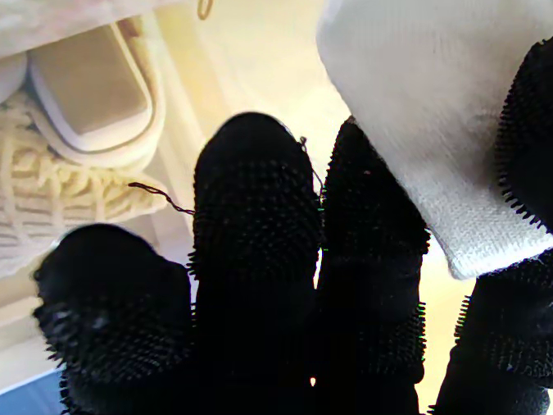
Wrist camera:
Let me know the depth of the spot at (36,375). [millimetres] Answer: 464 mm
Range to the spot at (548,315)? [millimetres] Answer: 87 mm
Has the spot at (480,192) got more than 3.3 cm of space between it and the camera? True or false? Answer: True
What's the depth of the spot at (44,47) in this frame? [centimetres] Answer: 52.0 cm
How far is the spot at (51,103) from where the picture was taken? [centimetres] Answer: 52.6 cm
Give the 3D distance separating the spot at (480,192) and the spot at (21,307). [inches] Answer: 19.5 in
